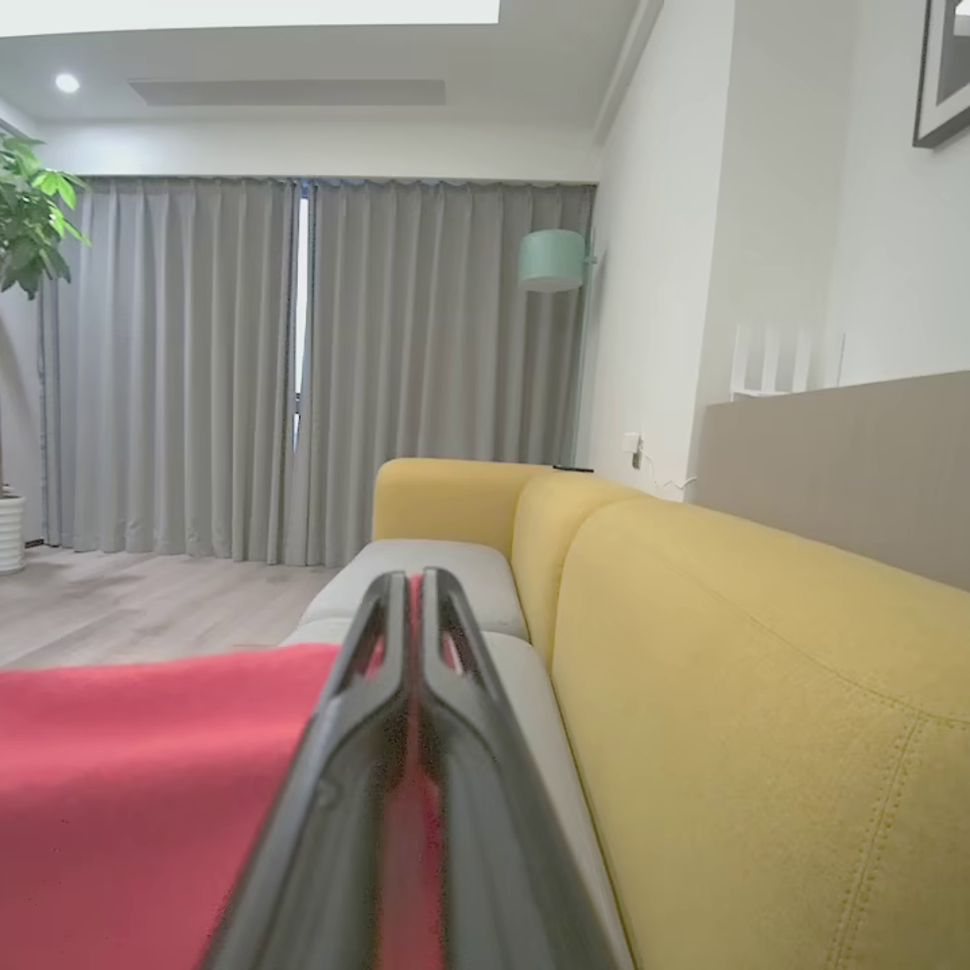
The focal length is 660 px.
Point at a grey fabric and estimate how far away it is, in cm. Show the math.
Position in the image: (169, 321)
Edges: (44, 362), (290, 371)
Size in pixels = √((290 - 44)² + (371 - 362)²) = 246 px
Real size ≈ 140.3 cm
Depth = focal length · real size / size in pixels = 660 · 140.3 / 246 = 376.4 cm
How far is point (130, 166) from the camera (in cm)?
340.9
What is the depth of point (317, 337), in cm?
348.7
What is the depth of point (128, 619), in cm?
253.3
